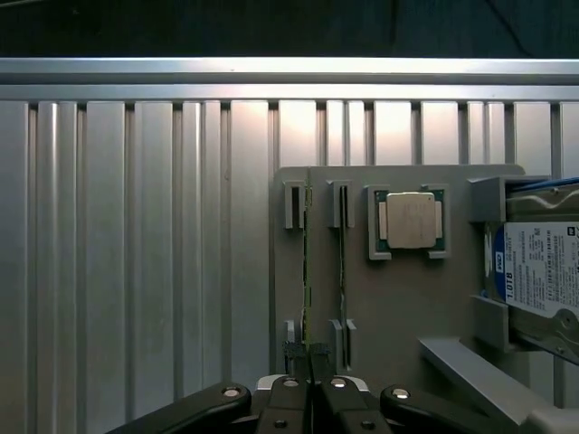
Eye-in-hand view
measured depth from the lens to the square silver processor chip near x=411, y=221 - 0.274 m
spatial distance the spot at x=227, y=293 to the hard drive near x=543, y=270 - 0.222 m
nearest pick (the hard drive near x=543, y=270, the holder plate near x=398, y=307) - the hard drive
